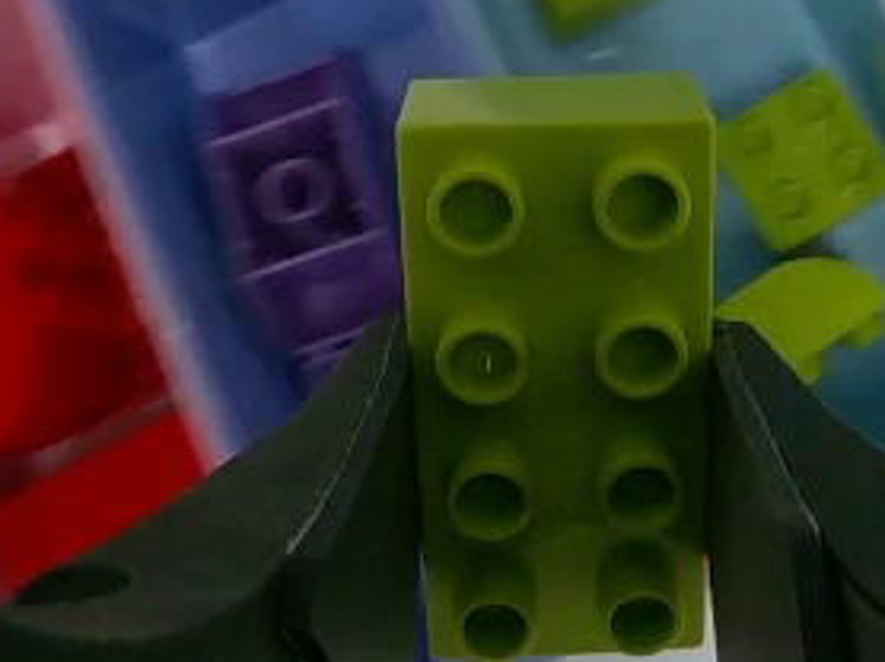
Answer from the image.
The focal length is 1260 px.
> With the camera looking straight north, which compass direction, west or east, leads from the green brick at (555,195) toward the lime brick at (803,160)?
east
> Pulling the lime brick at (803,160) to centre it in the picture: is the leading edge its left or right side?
left
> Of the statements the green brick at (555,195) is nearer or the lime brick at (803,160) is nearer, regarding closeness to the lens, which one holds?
the green brick is nearer
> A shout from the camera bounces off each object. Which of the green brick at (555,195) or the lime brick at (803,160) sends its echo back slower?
the lime brick
